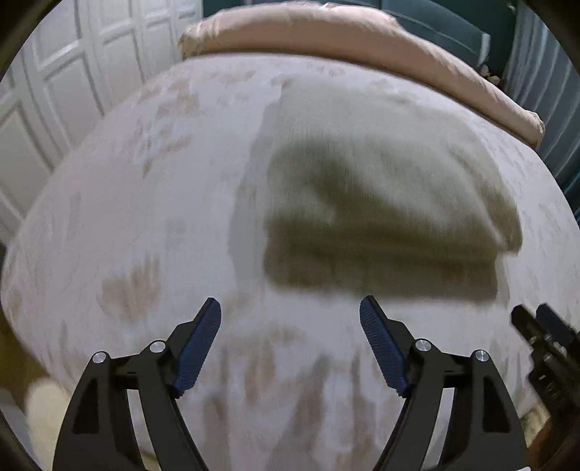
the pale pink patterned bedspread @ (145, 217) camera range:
6.8 in.
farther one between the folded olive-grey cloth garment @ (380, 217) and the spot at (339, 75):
The spot at (339, 75).
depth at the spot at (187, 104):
11.4 in.
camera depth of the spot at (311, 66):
17.2 in.
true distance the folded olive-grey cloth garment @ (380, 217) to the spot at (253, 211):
4.1 in.
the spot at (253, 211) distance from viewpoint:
7.3 in.
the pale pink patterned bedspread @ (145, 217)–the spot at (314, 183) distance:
6.0 in.
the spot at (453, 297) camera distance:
6.2 in.
